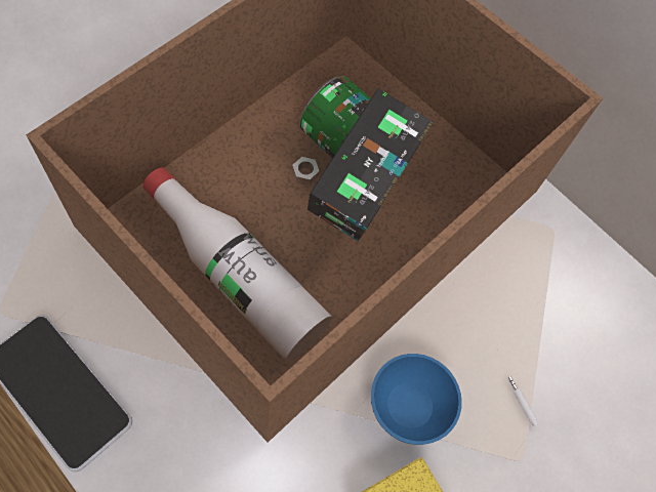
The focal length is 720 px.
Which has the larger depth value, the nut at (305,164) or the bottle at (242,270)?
I think the nut.
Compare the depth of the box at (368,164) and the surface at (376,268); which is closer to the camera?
It's the box at (368,164).
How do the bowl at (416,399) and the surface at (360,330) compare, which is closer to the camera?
The surface at (360,330) is closer to the camera.
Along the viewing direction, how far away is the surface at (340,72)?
Roughly 84.8 cm from the viewpoint.
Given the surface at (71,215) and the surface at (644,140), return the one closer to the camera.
The closer one is the surface at (71,215).
